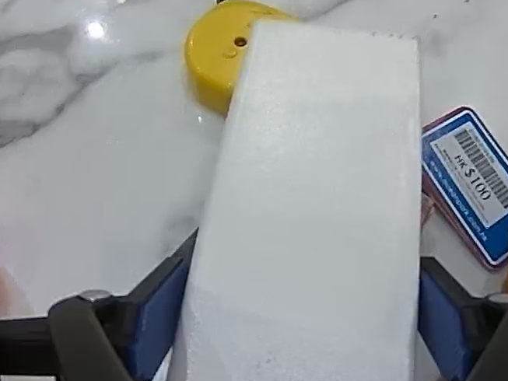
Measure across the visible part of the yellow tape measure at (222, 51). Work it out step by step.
True size ≈ 4.7 cm
Edge pixels: (191, 92), (261, 3)
Size in pixels = √((261 - 191)² + (92 - 3)²) = 113 px
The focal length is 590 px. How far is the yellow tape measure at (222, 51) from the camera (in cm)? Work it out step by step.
Distance = focal length × true size / size in pixels = 590 × 4.7 / 113 = 24.5 cm
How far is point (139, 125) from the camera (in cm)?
22.7
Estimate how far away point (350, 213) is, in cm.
12.8
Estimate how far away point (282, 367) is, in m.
0.110
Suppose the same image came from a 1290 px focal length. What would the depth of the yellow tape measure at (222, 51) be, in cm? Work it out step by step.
Distance = focal length × true size / size in pixels = 1290 × 4.7 / 113 = 53.7 cm
